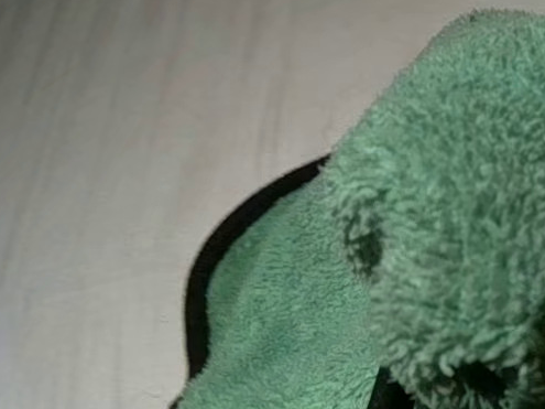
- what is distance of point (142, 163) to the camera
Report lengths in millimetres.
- I'd say 267 millimetres.
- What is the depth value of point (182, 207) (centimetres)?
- Approximately 24.9 centimetres.
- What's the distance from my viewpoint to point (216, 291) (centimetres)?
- The camera is 22.6 centimetres from point (216, 291).
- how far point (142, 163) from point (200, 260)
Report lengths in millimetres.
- Approximately 51 millimetres.
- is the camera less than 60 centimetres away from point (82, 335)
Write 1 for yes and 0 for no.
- 1
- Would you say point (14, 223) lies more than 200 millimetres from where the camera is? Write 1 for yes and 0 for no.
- 1
